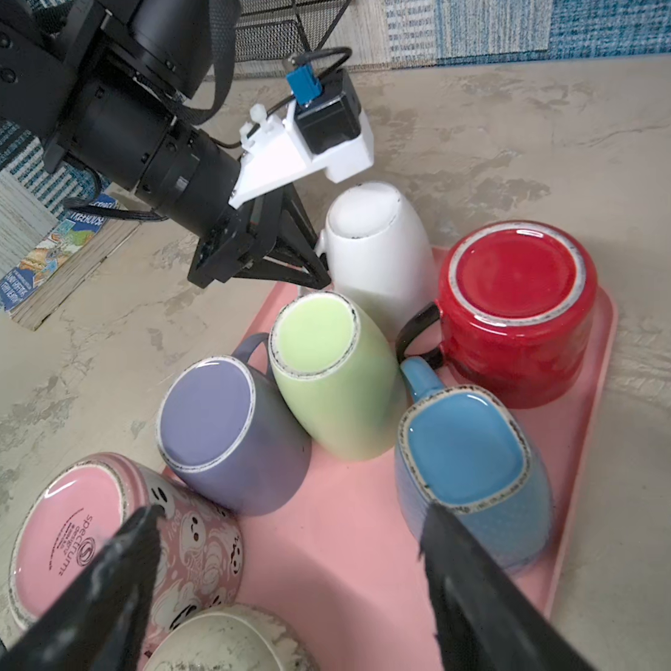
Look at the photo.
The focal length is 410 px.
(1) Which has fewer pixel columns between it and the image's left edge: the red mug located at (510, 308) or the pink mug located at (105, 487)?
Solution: the pink mug
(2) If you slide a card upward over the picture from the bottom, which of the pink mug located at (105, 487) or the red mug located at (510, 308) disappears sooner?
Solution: the pink mug
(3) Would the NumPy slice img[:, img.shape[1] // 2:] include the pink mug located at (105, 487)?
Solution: no
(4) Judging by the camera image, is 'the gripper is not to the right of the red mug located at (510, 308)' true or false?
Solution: true
